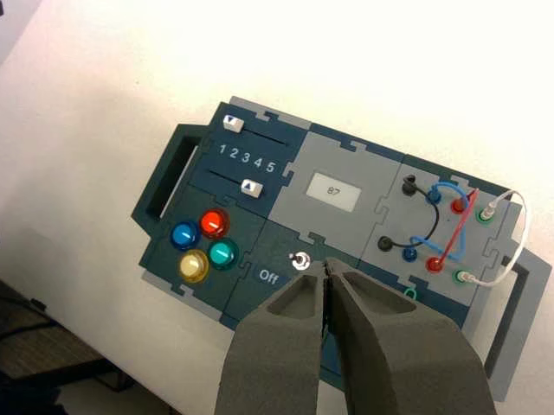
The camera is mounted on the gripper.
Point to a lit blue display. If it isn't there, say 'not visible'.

not visible

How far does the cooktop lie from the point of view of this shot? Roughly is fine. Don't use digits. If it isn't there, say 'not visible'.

not visible

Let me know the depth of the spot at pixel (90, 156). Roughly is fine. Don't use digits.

fifty-seven centimetres

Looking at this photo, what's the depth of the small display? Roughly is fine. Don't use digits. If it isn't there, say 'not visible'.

thirty-six centimetres

